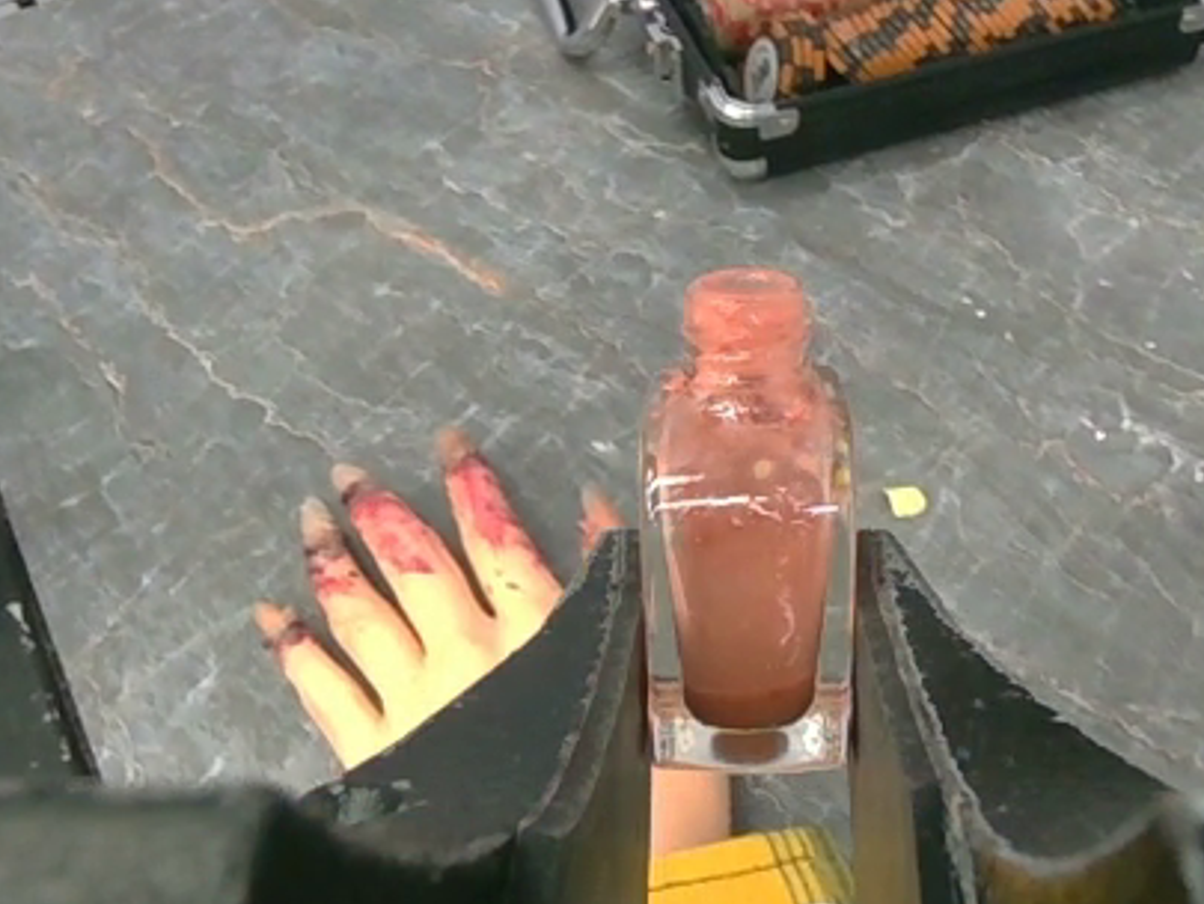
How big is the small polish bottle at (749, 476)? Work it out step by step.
Real size ≈ 4.8 cm
Endpoints: (749, 269), (749, 771)
Size in the image = 771 - 269 = 502 px
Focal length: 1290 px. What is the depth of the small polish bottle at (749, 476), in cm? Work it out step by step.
Depth = focal length × real size / size in the image = 1290 × 4.8 / 502 = 12.3 cm
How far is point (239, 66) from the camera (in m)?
0.534
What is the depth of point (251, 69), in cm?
53.2
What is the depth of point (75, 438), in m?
0.406
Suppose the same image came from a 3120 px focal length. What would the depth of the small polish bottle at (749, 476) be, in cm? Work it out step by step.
Depth = focal length × real size / size in the image = 3120 × 4.8 / 502 = 29.8 cm
